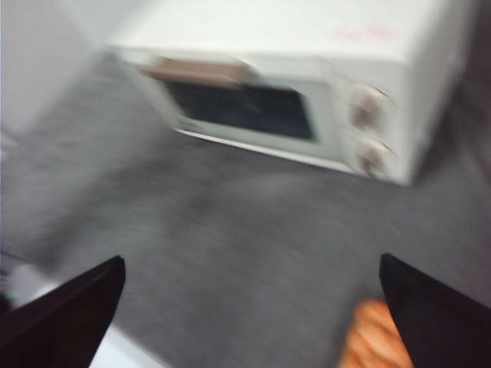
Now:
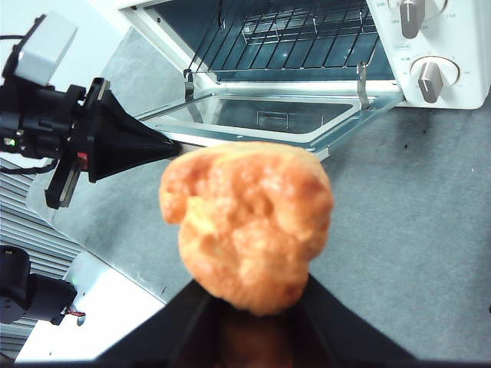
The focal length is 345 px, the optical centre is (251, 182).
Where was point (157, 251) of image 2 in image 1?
hidden
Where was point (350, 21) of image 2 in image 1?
hidden
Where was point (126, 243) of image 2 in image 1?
[74, 262]
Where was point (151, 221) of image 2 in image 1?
[105, 242]
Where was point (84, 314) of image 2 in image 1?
hidden
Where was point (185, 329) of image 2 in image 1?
on the gripper
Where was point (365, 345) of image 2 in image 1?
on the gripper
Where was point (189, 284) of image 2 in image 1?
on the gripper
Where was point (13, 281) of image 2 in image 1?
out of view
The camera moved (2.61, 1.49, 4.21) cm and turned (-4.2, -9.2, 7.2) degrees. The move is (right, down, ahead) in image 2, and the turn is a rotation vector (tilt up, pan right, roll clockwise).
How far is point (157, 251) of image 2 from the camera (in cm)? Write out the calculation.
Match in image 1: hidden, so can't triangulate
Depth by eye ~ 48.3 cm
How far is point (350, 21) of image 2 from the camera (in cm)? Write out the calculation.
Match in image 1: hidden, so can't triangulate
Depth by eye ~ 42.8 cm
